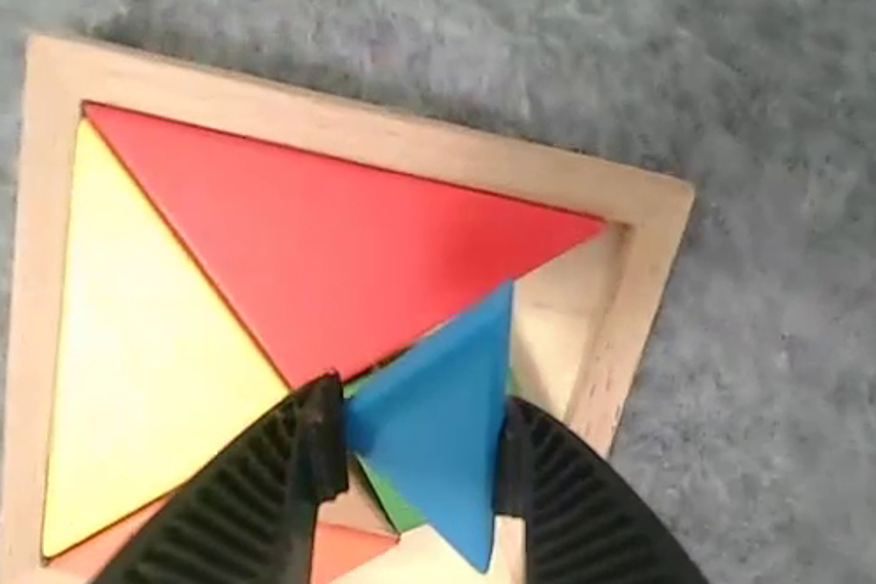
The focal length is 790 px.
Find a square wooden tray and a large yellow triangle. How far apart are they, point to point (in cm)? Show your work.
Square wooden tray: at (587, 307), depth ~ 16.5 cm
Large yellow triangle: at (163, 377), depth ~ 16.5 cm
Difference in the image plane ~ 8.9 cm
Depth difference = 16.5 - 16.5 = 0.0 cm
Straight-line distance = sqrt(difference in the image plane**2 + depth difference**2) = sqrt(8.9**2 + 0.0**2) = 8.9 cm
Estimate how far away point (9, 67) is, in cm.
15.5
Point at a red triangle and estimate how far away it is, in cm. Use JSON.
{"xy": [339, 258], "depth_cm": 15.7}
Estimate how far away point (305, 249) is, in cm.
15.7
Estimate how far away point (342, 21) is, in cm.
15.0
